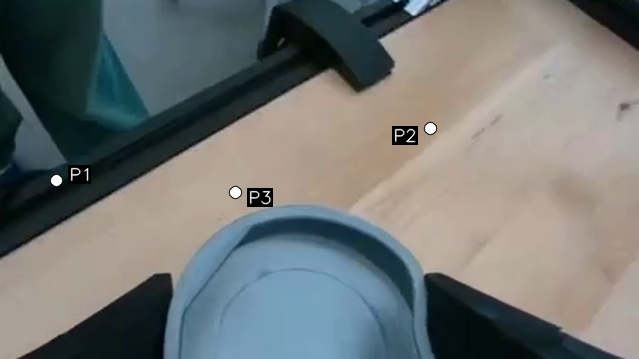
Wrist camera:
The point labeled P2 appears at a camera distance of 229 mm.
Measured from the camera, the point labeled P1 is 168 mm away.
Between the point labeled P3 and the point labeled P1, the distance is 68 mm.
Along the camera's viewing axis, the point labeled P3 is 182 mm out.
